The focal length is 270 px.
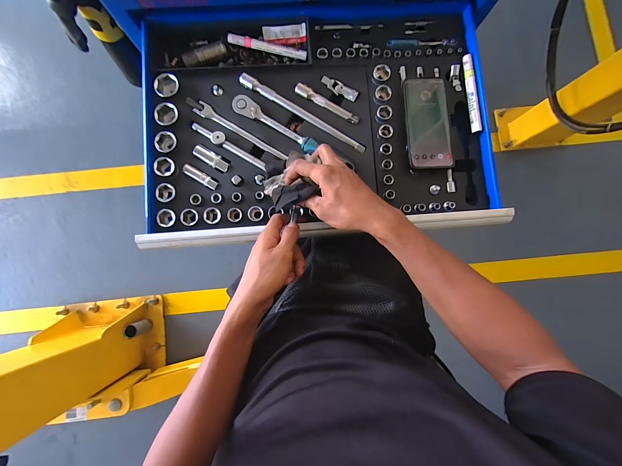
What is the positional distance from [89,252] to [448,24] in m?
1.610

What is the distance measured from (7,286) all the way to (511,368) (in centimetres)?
184.3

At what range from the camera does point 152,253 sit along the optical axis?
134.5 centimetres

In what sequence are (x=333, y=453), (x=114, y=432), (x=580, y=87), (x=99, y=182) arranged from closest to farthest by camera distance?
1. (x=333, y=453)
2. (x=580, y=87)
3. (x=114, y=432)
4. (x=99, y=182)

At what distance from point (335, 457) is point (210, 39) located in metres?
0.634

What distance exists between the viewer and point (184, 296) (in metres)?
1.275

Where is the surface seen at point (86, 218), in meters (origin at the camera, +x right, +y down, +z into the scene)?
(-1.094, -0.071, 1.307)

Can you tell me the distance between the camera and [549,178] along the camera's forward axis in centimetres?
142.0

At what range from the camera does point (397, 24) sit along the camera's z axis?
1.560 feet

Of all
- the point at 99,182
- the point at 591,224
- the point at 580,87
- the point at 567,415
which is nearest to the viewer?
the point at 567,415

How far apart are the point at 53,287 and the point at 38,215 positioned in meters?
0.366

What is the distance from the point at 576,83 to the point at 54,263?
2.257 metres

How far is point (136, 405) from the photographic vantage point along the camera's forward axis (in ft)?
3.304

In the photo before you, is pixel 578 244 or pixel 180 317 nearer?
pixel 180 317

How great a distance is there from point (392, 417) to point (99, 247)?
5.007 ft

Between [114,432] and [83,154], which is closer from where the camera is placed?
[114,432]

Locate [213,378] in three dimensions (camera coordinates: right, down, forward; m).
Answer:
(-0.117, 0.174, 0.320)

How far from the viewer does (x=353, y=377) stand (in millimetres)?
288

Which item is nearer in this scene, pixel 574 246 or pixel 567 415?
pixel 567 415

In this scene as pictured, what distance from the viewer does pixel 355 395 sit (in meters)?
0.268

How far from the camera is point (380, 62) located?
0.465 metres

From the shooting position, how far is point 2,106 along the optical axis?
1412 mm

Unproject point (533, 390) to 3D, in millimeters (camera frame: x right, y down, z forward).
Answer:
(220, 156, 265)
